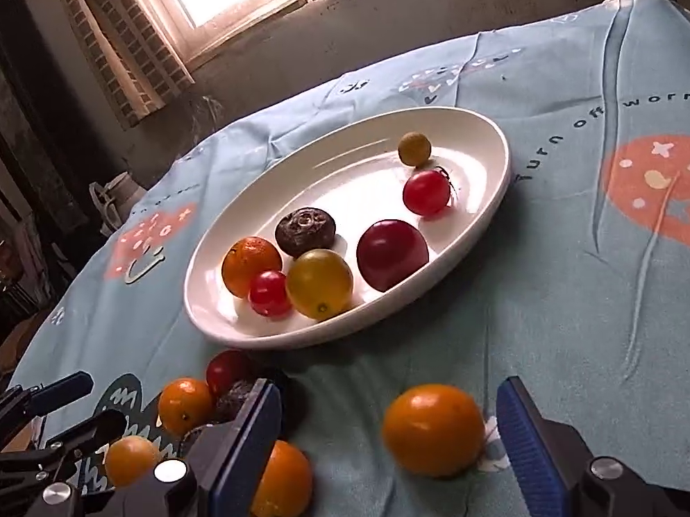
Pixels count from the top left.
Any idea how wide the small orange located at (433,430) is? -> 3.8 centimetres
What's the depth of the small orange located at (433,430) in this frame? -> 14.5 centimetres
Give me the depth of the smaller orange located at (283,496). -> 15.6 centimetres
